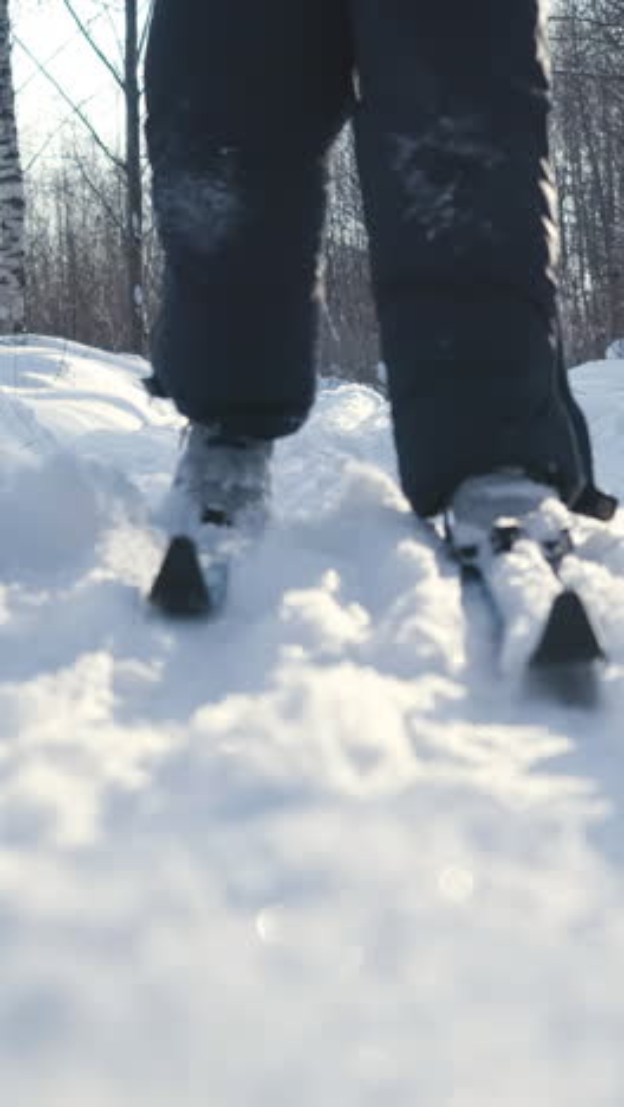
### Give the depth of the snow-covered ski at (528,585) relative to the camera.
1.34 m.

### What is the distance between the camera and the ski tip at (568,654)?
1.27 m.

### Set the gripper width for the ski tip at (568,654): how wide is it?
0.06 m.

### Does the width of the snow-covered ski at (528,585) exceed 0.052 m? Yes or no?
Yes.

